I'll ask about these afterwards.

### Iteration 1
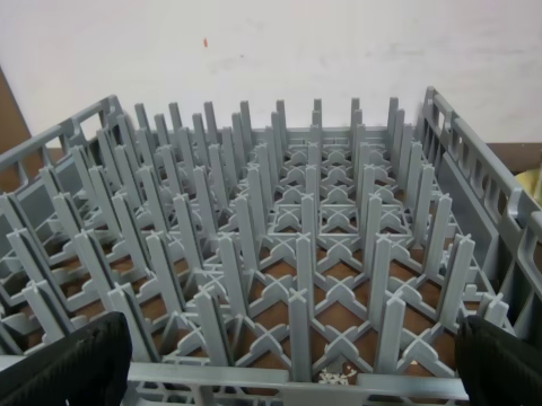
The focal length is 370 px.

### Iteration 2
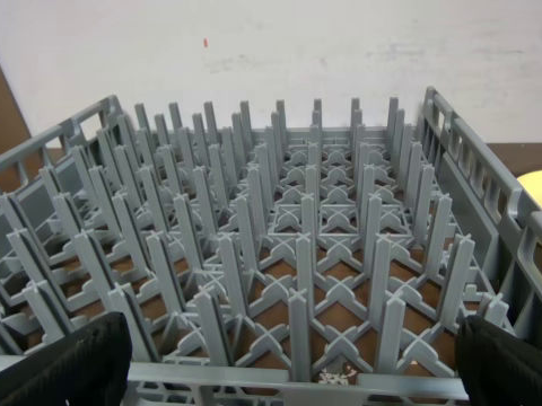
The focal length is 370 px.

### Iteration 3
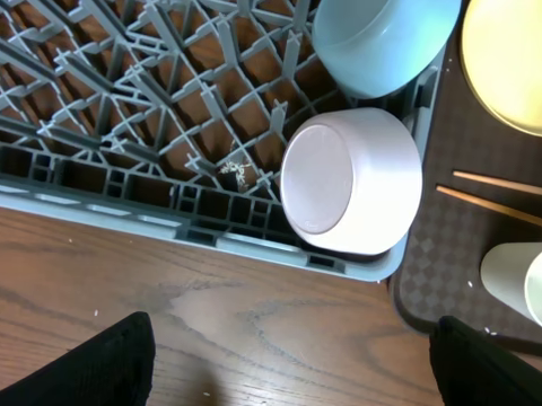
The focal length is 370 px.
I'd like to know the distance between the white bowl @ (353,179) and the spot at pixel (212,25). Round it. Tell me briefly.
~21 cm

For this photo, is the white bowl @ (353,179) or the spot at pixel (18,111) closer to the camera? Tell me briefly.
The closer one is the white bowl @ (353,179).

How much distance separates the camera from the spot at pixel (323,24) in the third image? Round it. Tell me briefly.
29 cm from the camera.

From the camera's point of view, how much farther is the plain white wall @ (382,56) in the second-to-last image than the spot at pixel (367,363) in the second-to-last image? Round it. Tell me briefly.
27 cm.

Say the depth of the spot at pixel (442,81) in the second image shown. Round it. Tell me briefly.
53 cm or so.

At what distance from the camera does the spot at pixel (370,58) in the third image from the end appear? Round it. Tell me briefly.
It's 53 cm away.

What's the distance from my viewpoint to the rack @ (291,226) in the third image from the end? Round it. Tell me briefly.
39 cm, roughly.

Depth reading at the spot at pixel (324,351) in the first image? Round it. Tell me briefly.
Roughly 26 cm from the viewpoint.

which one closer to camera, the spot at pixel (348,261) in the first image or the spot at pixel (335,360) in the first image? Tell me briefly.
Going with the spot at pixel (335,360) in the first image.

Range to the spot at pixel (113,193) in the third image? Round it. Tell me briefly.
It's about 35 cm away.

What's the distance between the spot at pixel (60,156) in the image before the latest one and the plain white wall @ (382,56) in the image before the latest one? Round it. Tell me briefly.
My estimate is 46 cm.

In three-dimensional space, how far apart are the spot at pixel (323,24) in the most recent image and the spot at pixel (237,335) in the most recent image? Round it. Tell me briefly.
Roughly 29 cm in a straight line.

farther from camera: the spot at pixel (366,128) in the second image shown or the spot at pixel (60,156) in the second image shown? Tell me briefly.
Probably the spot at pixel (366,128) in the second image shown.

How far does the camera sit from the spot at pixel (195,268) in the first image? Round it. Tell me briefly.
Approximately 34 cm.

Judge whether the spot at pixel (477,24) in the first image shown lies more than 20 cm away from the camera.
Yes.

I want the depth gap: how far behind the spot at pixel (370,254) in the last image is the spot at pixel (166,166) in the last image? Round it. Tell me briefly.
About 8 cm.

